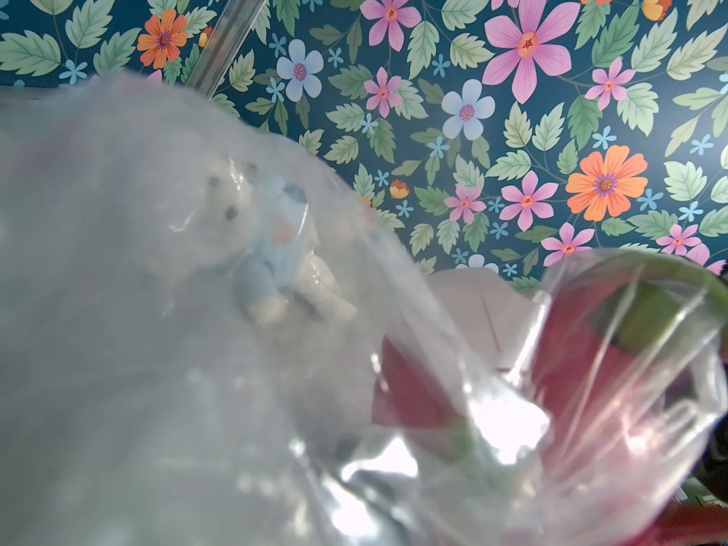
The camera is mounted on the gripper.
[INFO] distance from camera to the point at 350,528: 6.3 cm
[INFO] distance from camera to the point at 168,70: 48.5 cm
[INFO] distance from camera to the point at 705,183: 51.3 cm
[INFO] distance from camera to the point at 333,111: 57.0 cm
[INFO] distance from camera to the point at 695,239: 55.4 cm
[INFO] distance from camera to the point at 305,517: 13.6 cm
